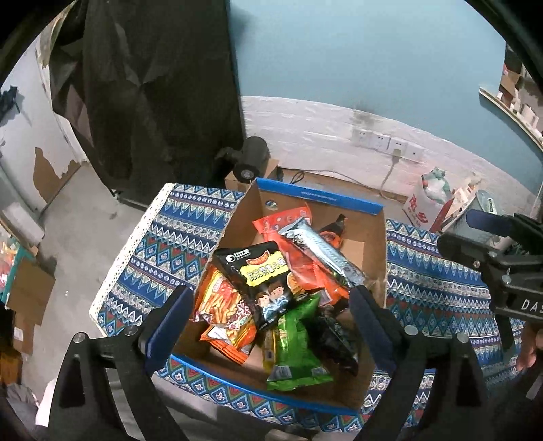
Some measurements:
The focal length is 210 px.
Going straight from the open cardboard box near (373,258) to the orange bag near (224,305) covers 9.5 in.
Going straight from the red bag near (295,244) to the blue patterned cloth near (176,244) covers 10.8 in.
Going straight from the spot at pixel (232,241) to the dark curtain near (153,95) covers 17.6 in.
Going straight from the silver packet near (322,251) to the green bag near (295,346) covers 5.2 in.
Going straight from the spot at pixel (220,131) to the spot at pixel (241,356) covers 30.7 in.
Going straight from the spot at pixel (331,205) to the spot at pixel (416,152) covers 28.9 in.
